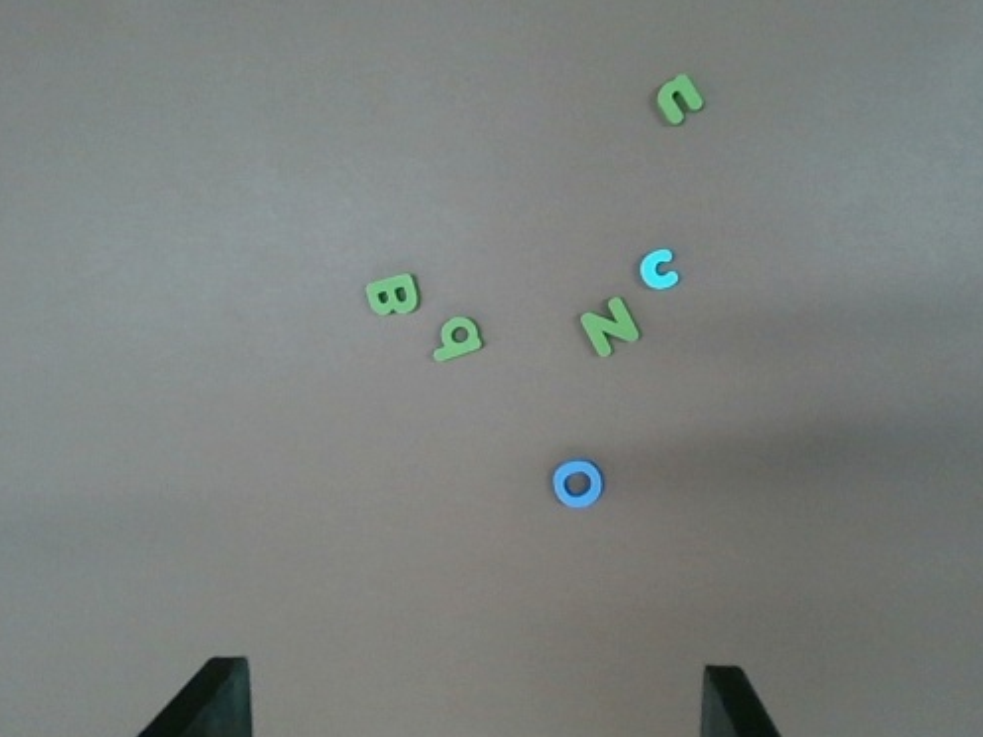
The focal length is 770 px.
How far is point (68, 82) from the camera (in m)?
0.493
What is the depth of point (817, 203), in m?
0.495
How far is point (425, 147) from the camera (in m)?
0.496
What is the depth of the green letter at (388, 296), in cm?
51.9
